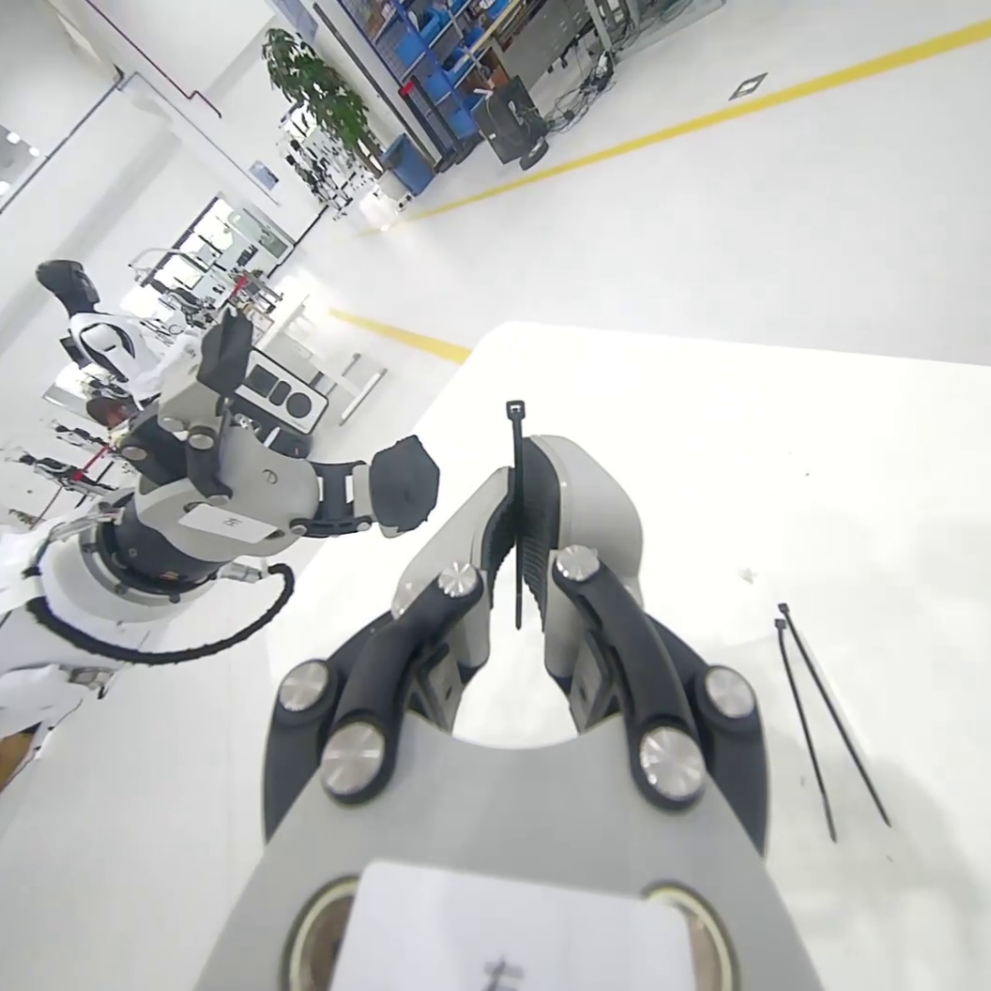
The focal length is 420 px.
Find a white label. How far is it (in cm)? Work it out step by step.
Position in the image: (419, 927)
Edges: (348, 926), (686, 926)
Apparent size = 686 − 348 = 338 px
Physical size ≈ 3.5 cm
Depth = focal length × physical size / apparent size = 420 × 3.5 / 338 = 4.3 cm
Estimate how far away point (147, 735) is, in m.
2.172
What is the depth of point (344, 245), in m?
5.389
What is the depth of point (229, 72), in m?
4.866
